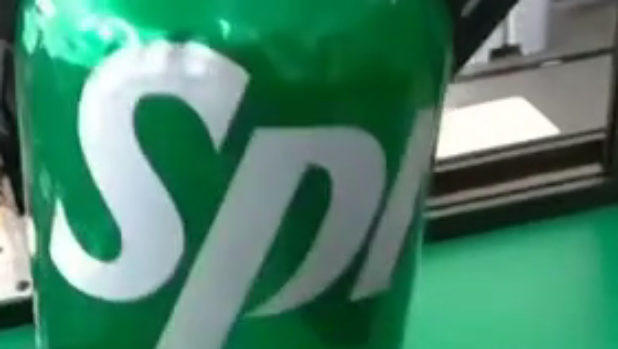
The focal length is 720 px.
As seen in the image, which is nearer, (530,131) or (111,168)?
(111,168)

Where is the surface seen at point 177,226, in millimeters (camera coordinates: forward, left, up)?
(85, 16, -6)

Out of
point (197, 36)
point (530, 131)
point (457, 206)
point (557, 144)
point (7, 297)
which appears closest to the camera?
point (197, 36)

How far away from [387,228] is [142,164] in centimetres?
3.3

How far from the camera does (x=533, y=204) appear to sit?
477mm

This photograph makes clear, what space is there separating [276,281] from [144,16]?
35mm

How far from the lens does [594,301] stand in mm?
407

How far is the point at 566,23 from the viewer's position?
311.1 centimetres

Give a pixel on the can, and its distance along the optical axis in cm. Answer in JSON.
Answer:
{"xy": [232, 233], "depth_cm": 8.6}

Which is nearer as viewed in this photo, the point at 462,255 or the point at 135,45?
the point at 135,45

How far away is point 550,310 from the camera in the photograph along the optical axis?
1.324 feet

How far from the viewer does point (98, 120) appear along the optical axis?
82 millimetres

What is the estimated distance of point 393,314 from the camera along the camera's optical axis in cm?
10.5

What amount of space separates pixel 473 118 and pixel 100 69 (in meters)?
0.550

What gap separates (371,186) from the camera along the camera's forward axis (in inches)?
3.60

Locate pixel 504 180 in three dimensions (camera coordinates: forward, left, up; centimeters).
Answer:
(51.5, -13.2, -0.5)

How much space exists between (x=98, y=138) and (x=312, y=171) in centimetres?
2.6

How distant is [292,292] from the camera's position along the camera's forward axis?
0.091 m
